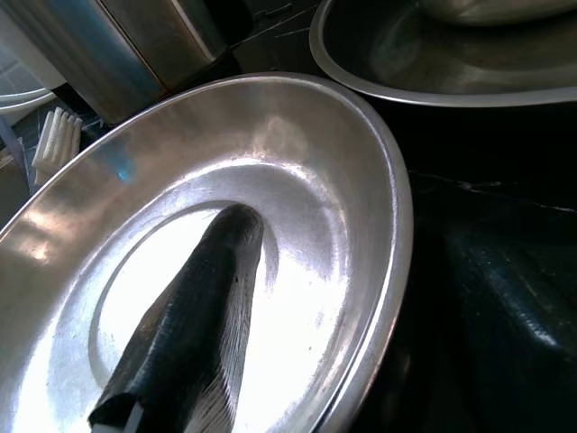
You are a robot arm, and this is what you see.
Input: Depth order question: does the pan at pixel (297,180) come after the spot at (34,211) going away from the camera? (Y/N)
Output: N
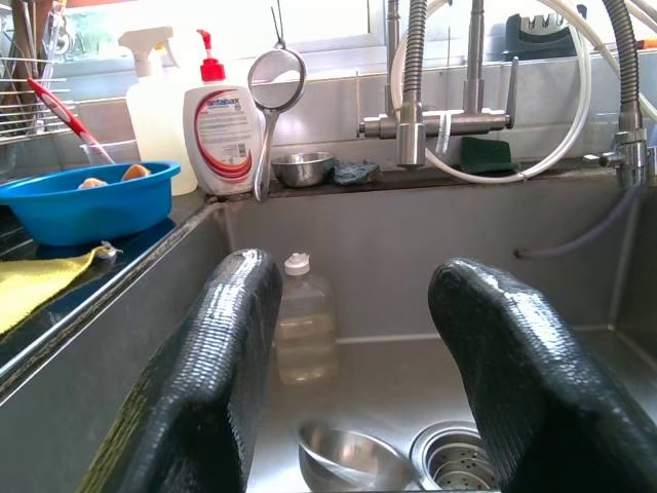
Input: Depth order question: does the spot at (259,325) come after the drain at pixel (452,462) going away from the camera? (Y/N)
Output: N
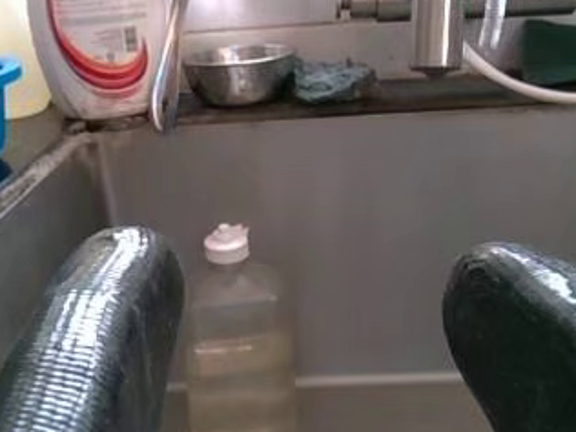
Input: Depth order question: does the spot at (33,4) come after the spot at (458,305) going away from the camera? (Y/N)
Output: Y
